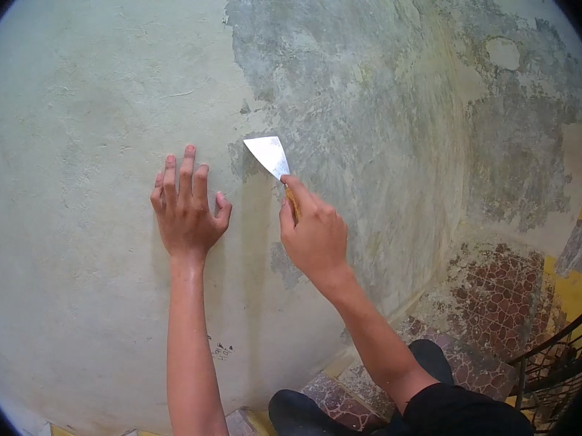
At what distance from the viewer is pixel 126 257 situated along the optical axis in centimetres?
26.6

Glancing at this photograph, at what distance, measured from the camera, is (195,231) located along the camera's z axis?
28.4 centimetres

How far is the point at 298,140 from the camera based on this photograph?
39.5 centimetres

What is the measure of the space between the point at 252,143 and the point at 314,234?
7.08 inches

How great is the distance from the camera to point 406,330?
44.41 inches

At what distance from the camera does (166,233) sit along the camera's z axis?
27.9cm

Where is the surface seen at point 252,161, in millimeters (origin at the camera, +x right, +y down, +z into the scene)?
(-63, -92, 353)

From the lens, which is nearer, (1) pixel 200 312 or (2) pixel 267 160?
(1) pixel 200 312

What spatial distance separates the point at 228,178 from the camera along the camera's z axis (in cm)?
33.5

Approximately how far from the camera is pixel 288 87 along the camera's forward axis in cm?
34.8

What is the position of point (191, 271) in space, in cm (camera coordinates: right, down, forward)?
(-13.6, 7.4, 27.8)

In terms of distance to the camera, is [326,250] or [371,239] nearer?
[326,250]

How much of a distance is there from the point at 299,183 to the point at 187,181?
146 millimetres

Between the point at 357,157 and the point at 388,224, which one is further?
the point at 388,224

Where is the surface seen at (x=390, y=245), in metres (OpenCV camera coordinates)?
(0.365, 0.100, 0.755)

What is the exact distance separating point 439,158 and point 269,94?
0.959 m

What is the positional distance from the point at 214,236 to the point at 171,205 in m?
0.078

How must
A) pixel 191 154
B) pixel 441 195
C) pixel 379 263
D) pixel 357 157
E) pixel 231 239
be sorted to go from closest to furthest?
pixel 191 154 → pixel 231 239 → pixel 357 157 → pixel 379 263 → pixel 441 195

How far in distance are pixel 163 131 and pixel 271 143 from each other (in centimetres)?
17.2

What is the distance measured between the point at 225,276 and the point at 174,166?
216 mm

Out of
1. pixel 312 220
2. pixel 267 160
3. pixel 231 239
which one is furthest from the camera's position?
pixel 231 239

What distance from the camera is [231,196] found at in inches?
13.70

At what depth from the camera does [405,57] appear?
0.541 meters
